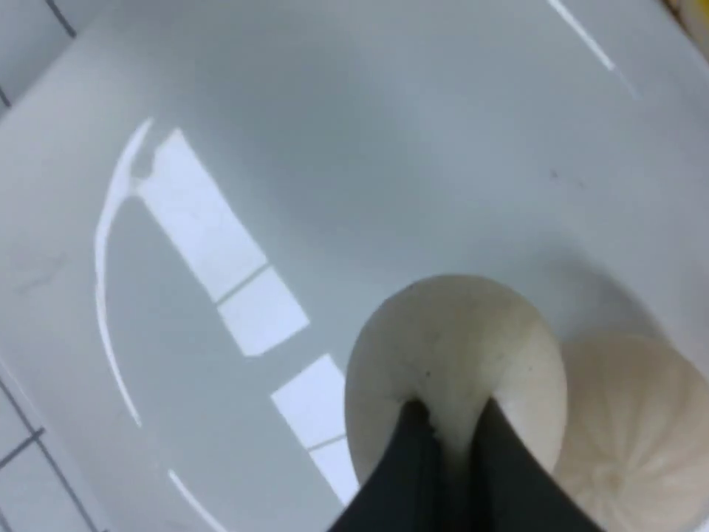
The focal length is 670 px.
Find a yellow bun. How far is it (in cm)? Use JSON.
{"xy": [455, 344], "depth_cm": 11.7}
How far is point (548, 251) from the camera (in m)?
0.191
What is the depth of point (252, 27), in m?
0.212
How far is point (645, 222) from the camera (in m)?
0.181
